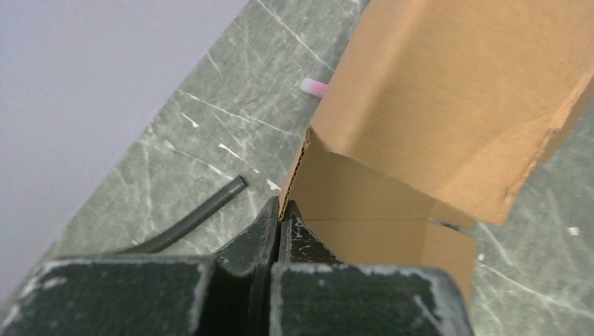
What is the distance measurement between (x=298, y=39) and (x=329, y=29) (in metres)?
0.058

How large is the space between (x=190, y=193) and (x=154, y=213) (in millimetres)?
74

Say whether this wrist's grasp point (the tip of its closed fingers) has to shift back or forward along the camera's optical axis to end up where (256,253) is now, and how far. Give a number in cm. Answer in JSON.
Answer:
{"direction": "back", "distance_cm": 6.8}

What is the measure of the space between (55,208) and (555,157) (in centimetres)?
78.1

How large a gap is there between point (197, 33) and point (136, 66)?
12.8 centimetres

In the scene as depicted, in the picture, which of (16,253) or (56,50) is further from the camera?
(16,253)

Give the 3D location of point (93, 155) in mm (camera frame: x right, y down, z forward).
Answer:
(-362, -25, 536)

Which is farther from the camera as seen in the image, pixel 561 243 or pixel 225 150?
pixel 225 150

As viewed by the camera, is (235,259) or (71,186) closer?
(235,259)

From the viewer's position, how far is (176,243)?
48.7 centimetres

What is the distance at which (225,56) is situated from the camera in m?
0.574

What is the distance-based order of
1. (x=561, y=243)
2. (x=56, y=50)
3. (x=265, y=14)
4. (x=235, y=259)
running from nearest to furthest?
1. (x=235, y=259)
2. (x=561, y=243)
3. (x=56, y=50)
4. (x=265, y=14)

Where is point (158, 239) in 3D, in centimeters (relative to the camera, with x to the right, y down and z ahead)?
(-21.9, 11.1, 48.0)

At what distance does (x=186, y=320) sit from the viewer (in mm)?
30

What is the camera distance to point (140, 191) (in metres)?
0.537

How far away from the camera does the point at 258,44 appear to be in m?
0.562

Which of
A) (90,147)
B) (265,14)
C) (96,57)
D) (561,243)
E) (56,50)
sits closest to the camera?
(561,243)

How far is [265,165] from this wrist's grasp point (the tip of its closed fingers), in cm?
34.1

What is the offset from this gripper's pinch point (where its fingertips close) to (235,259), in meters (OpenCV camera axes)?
(-0.009, 0.005, -0.072)

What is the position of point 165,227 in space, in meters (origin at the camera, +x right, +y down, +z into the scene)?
(-0.218, 0.097, 0.502)

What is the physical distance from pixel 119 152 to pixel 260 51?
0.327 metres

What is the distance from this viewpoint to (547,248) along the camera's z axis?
356 mm

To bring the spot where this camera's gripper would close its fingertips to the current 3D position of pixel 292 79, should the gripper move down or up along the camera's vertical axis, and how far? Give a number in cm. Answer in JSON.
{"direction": "up", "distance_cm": 17.3}

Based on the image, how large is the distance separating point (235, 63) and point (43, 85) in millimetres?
294

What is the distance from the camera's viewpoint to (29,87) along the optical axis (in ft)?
1.359

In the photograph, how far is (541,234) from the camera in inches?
14.25

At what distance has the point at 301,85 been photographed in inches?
20.11
